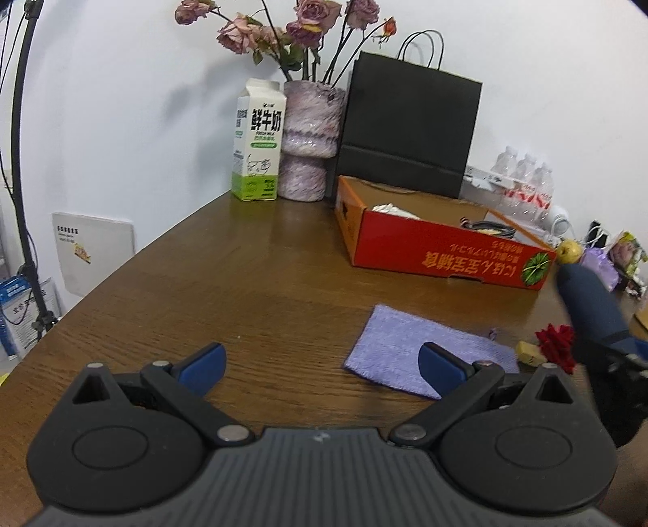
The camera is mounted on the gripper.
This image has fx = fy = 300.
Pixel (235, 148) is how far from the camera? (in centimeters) Around 52.8cm
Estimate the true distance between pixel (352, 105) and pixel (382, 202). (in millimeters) Around 195mm
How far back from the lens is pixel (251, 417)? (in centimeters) Around 15.7cm
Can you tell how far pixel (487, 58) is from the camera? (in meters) Around 0.508m
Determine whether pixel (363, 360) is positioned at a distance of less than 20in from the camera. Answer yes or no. Yes
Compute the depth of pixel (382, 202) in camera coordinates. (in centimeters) Around 54.3cm
